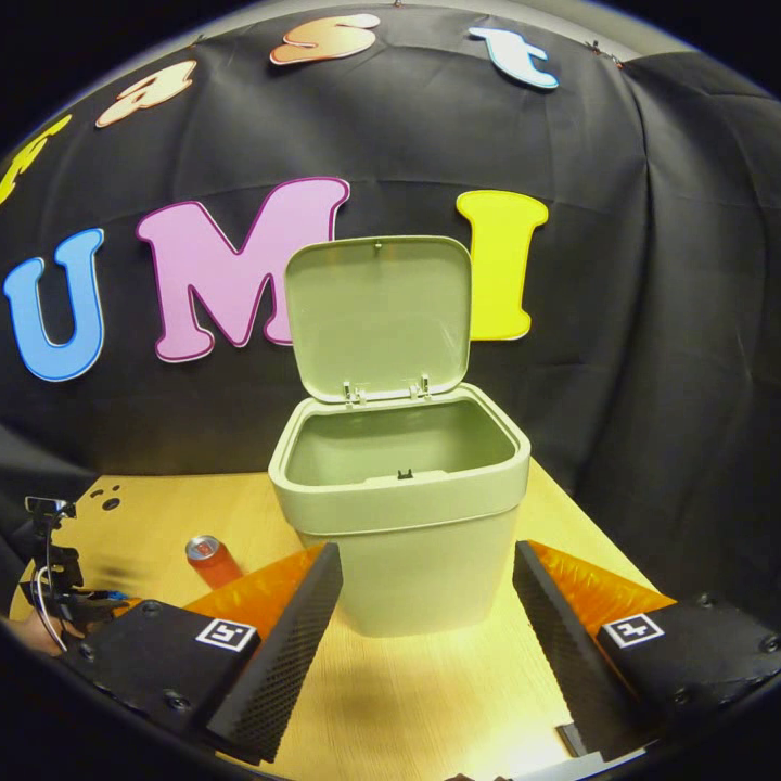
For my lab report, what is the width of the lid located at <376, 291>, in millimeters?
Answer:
194 millimeters.
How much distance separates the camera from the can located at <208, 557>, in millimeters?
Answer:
329 millimeters.
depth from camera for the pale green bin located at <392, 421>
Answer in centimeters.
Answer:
42.4 centimeters.
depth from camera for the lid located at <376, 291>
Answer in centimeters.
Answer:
33.5 centimeters.
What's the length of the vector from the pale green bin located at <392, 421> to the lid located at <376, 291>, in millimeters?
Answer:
179 millimeters.
